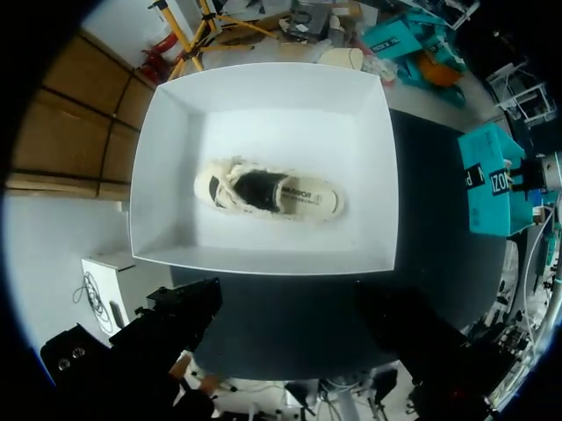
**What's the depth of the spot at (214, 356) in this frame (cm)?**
35.1 centimetres.

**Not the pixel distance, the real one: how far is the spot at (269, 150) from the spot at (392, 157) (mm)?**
225 millimetres.

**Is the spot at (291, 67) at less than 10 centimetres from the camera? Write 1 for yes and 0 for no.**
0

